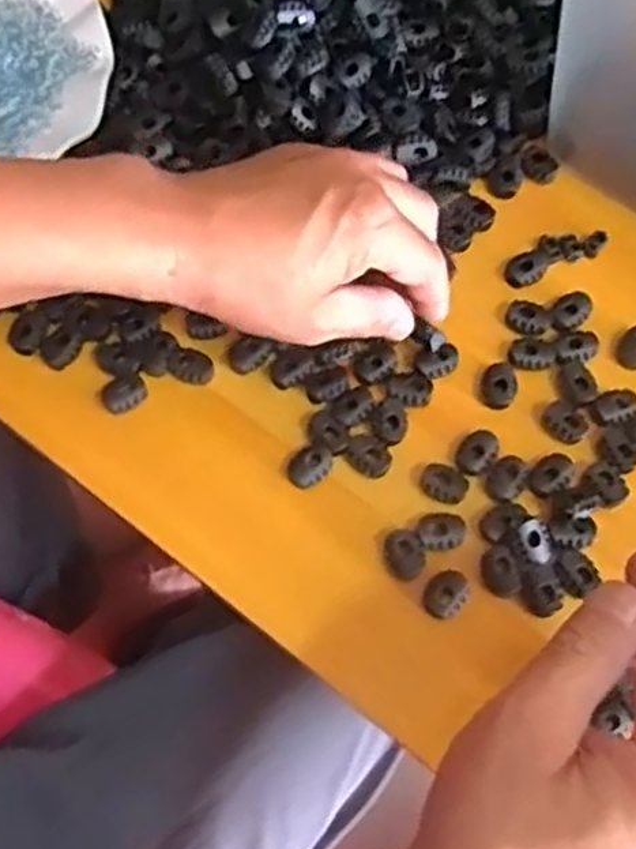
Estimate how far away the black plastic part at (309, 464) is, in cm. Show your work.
Edge pixels: (286, 467), (332, 467)
Physical span: about 2.2 cm
Span in pixels = 332 - 286 = 46 px
Focal length: about 910 px
Distance = focal length * physical span / span in pixels = 910 * 2.2 / 46 = 43.5 cm
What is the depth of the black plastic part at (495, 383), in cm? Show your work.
Edge pixels: (499, 362), (499, 410)
Physical span: about 2.4 cm
Span in pixels = 410 - 362 = 48 px
Distance = focal length * physical span / span in pixels = 910 * 2.4 / 48 = 45.5 cm
